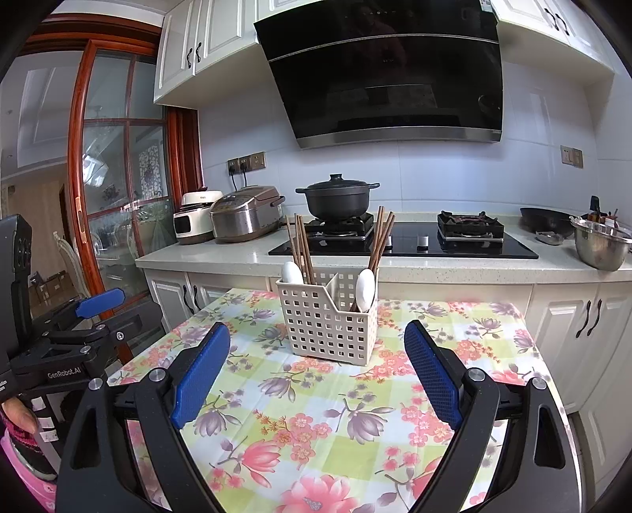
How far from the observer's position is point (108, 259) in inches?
38.77

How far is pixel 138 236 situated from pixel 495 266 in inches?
61.75

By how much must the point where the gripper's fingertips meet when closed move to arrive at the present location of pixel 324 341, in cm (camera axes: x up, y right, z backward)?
(-9.5, 1.0, -25.2)

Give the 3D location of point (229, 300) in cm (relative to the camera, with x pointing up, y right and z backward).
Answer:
(-11.4, -25.7, -67.3)

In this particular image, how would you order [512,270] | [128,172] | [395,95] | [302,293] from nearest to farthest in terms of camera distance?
[302,293]
[512,270]
[395,95]
[128,172]

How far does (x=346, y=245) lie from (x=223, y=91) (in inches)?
44.65

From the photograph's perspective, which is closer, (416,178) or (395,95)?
(395,95)

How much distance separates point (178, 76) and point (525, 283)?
157.7 cm

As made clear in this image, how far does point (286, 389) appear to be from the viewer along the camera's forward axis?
0.34 m

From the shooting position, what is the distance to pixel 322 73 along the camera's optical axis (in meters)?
0.72

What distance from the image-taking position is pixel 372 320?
373 millimetres

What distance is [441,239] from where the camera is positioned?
69.3cm

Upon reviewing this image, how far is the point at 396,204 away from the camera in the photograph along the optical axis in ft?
3.42

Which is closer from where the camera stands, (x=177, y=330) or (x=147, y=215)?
(x=177, y=330)

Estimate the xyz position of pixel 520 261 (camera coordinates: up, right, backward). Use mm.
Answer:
(-2, 506, -456)

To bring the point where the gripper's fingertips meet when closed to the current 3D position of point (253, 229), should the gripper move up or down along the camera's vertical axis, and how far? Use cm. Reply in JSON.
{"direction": "up", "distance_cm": 16.4}

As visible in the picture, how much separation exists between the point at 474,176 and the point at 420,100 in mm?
414

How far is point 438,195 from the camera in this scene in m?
0.96

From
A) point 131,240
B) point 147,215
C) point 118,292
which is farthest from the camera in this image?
point 147,215

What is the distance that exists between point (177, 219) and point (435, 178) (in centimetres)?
121.4

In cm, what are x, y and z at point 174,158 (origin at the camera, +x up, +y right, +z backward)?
(63.8, -88.8, -123.1)

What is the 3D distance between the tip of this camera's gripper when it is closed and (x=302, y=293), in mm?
238

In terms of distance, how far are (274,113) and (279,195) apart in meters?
0.46

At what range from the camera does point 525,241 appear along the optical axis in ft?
1.94

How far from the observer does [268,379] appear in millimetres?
362

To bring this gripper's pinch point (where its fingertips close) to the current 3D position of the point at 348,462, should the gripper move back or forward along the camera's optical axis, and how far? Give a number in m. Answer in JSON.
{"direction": "forward", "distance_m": 0.080}

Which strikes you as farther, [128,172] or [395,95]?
[128,172]
